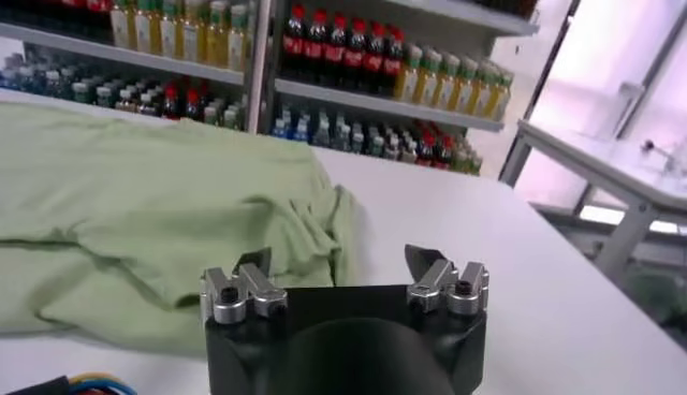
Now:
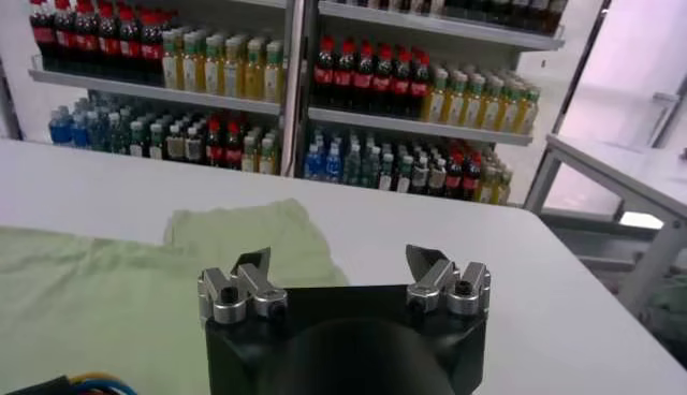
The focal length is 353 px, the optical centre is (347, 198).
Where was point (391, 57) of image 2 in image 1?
[364, 31]
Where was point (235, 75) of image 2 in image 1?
[196, 38]
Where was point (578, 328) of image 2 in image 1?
[558, 301]
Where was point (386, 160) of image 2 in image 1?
[357, 140]
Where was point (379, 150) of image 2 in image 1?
[349, 130]
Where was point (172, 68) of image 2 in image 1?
[122, 24]
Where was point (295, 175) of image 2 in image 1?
hidden
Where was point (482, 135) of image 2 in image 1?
[454, 119]
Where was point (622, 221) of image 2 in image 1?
[581, 215]
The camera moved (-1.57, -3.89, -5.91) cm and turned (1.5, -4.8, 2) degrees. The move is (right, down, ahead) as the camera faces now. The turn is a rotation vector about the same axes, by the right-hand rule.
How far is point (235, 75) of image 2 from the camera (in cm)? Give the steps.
Same point in image 1: (196, 38)
Lens distortion: small
Corrected for the turn = (196, 38) rotated by (-1.5, 4.8, -2) degrees = (226, 58)
Parallax in y = 58 - 75 = -17 px
Pixels from centre = 58 - 198 = -140 px
Depth = (focal length × move down - pixels from centre × move ahead) / parallax = (353 × (-3.89) - (-140) × (-5.91)) / (-17) = (-1373.17 - 827.4) / (-17) = -2200.57 / (-17) = 129.4 cm
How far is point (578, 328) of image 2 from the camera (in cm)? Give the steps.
Same point in image 1: (558, 301)
Lens distortion: small
Corrected for the turn = (558, 301) rotated by (-1.5, 4.8, -2) degrees = (606, 309)
Parallax in x = 606 - 578 = 28 px
Pixels from centre = 606 - 347 = 259 px
Depth = (focal length × move right - pixels from centre × move ahead) / parallax = (353 × (-1.57) - 259 × (-5.91)) / 28 = (-554.21 - (-1530.69)) / 28 = 976.48 / 28 = 34.9 cm
